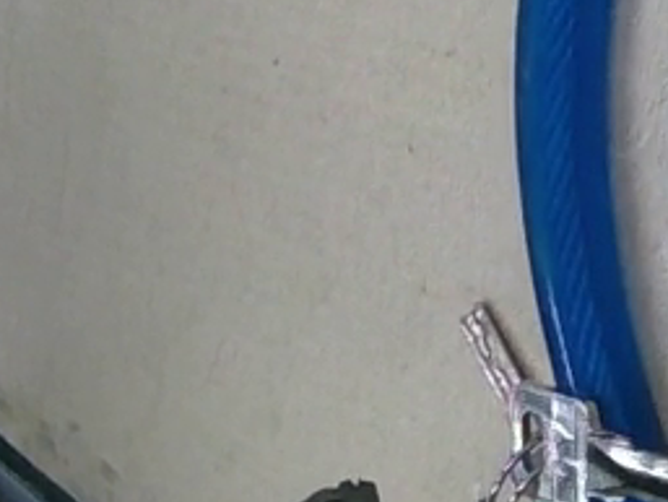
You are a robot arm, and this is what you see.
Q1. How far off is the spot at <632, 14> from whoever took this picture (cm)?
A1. About 15.6 cm

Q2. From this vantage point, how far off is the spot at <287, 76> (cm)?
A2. About 22.5 cm

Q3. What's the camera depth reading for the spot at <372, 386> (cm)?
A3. About 22.1 cm

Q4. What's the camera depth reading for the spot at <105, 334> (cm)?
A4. About 30.8 cm

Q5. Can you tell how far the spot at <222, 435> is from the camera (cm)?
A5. About 27.2 cm

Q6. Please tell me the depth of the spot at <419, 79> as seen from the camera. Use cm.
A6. About 19.5 cm

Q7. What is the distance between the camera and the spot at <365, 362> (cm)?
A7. About 22.2 cm

